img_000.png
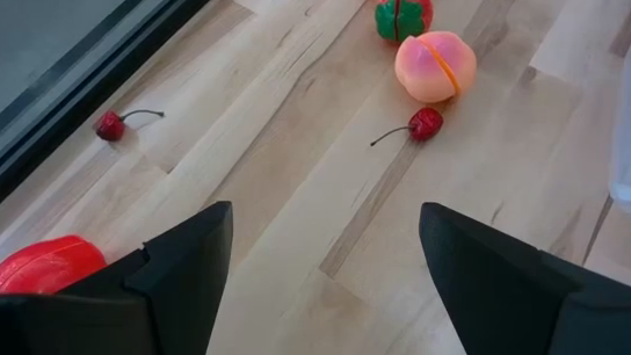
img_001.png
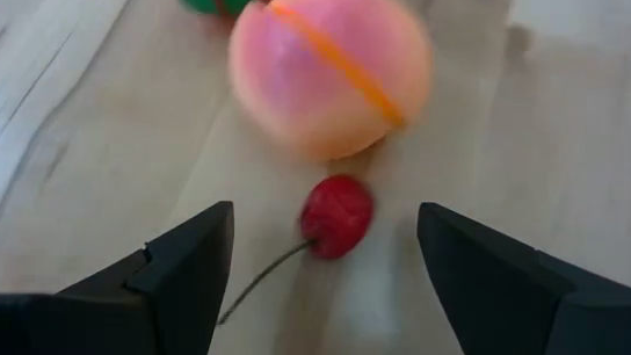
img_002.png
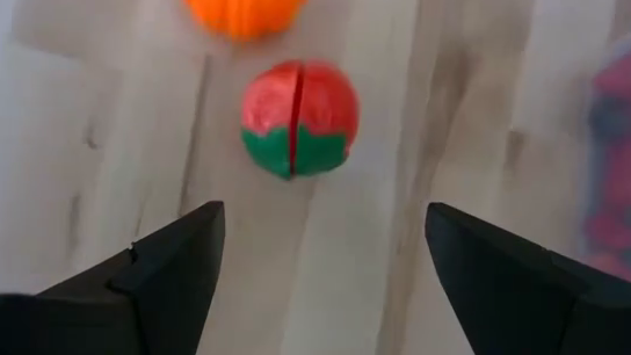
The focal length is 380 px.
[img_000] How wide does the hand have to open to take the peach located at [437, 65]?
0.054 m
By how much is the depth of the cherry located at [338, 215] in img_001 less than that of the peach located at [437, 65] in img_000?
0.151 m
